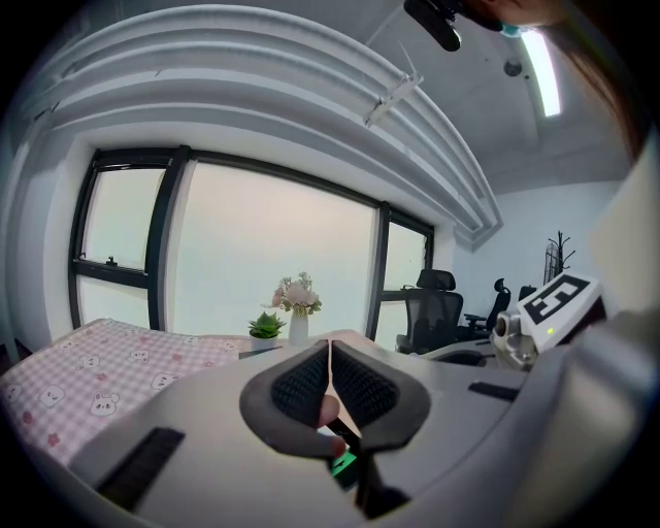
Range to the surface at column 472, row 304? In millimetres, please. 1899 millimetres
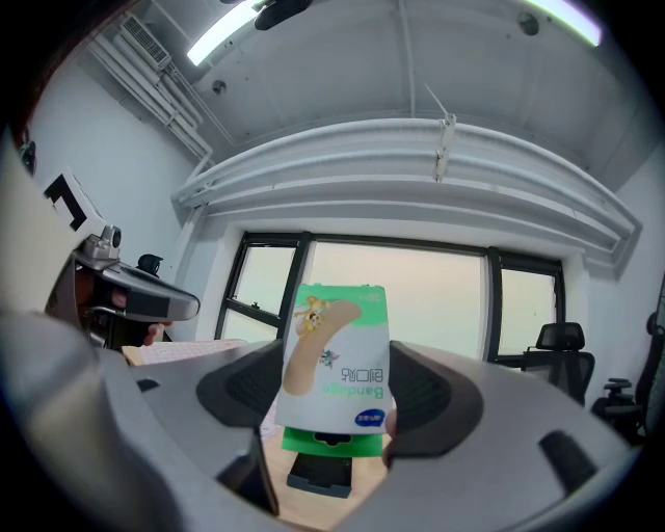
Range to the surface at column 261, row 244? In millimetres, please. 1743 millimetres
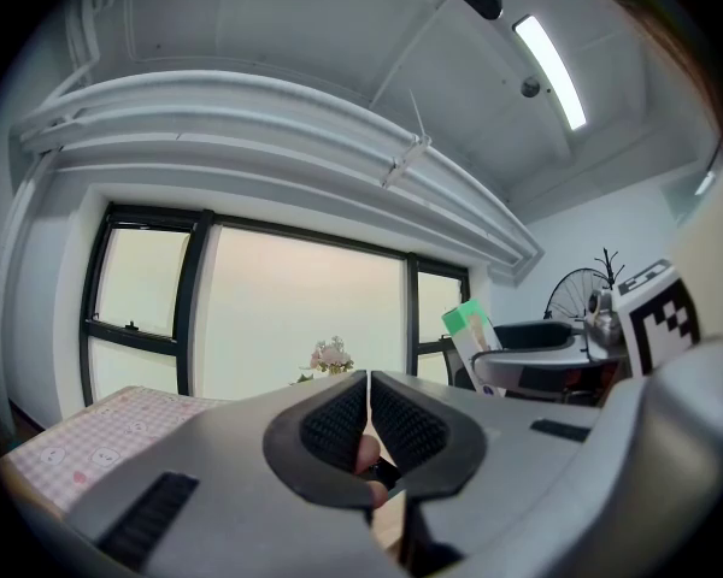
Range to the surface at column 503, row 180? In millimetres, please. 2196 millimetres
